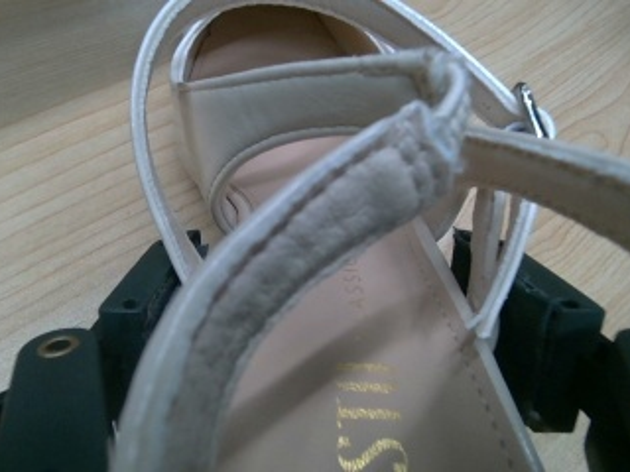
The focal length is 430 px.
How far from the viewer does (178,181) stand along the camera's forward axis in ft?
0.478

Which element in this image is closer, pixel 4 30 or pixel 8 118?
pixel 8 118

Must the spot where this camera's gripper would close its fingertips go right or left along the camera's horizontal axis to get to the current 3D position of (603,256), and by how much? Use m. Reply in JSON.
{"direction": "right", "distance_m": 0.100}

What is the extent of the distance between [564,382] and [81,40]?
0.202 m

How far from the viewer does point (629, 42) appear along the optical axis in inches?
8.75

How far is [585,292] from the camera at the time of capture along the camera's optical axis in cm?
14.9

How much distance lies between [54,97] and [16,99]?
0.014 meters

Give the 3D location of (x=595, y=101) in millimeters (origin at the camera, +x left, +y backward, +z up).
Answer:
(-123, -198, 60)

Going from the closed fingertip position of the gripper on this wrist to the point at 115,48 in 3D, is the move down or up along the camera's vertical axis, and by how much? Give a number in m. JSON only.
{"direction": "up", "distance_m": 0.086}

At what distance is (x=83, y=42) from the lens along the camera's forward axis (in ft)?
0.563

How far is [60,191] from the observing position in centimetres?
13.7

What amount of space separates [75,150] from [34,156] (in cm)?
1.4

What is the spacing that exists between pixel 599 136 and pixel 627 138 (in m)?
0.012

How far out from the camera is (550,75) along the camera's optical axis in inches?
7.95

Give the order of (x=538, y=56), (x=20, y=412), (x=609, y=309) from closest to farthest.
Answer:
(x=20, y=412), (x=609, y=309), (x=538, y=56)

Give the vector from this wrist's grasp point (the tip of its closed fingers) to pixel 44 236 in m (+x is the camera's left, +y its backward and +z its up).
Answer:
(0.086, -0.015, 0.007)

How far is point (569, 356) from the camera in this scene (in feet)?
0.247

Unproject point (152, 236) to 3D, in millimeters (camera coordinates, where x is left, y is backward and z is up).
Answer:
(52, -134, 0)

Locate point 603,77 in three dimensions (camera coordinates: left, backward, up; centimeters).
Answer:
(-13.2, -20.6, 7.3)

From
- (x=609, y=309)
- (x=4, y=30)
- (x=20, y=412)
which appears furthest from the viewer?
(x=4, y=30)

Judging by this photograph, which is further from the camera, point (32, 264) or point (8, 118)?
point (8, 118)

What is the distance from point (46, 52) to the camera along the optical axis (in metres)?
0.166

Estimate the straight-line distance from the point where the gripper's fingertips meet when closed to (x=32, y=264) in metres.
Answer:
0.088

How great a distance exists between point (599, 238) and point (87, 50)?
21.1 centimetres

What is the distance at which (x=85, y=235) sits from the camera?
131 millimetres

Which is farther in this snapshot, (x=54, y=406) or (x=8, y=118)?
(x=8, y=118)
